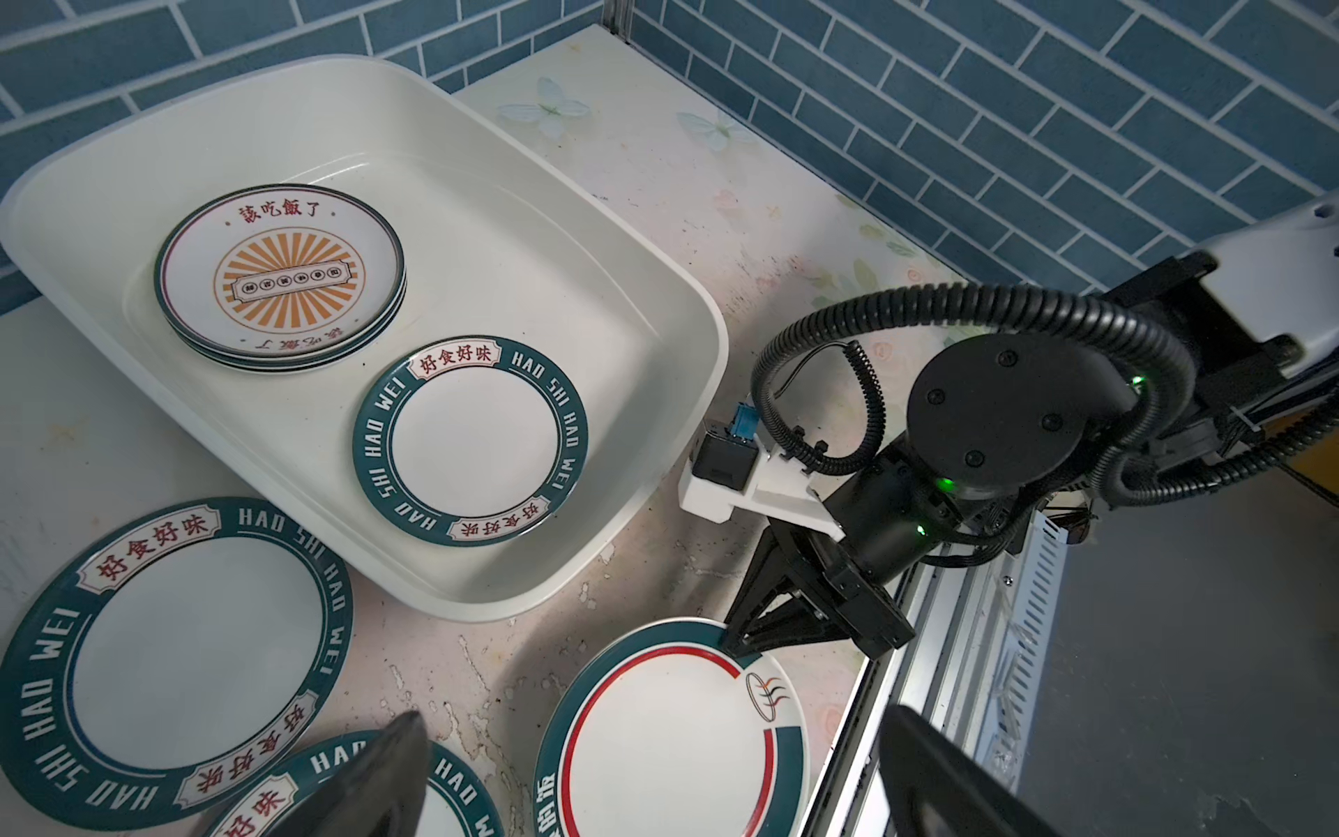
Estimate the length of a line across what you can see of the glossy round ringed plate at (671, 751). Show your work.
Real size: about 16.6 cm
Opposite edges: (548, 727), (803, 727)
Size in pixels = 803 - 548 = 255 px
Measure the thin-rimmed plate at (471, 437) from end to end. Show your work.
Real size: about 17.2 cm
Opposite edges: (439, 341), (500, 539)
Size in pixels = sqrt((500 - 439)^2 + (539 - 341)^2) = 207 px
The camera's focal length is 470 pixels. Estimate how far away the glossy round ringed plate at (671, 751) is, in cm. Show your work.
Depth = focal length * real size / size in pixels = 470 * 16.6 / 255 = 30.6 cm
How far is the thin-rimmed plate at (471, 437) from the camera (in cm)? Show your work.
Depth = focal length * real size / size in pixels = 470 * 17.2 / 207 = 39.1 cm
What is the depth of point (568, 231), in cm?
44.8
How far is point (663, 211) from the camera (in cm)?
57.1
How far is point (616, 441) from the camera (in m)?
0.427
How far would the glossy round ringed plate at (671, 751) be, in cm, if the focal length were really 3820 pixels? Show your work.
Depth = focal length * real size / size in pixels = 3820 * 16.6 / 255 = 248.7 cm
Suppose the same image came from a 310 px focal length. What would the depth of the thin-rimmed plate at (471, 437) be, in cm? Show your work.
Depth = focal length * real size / size in pixels = 310 * 17.2 / 207 = 25.8 cm
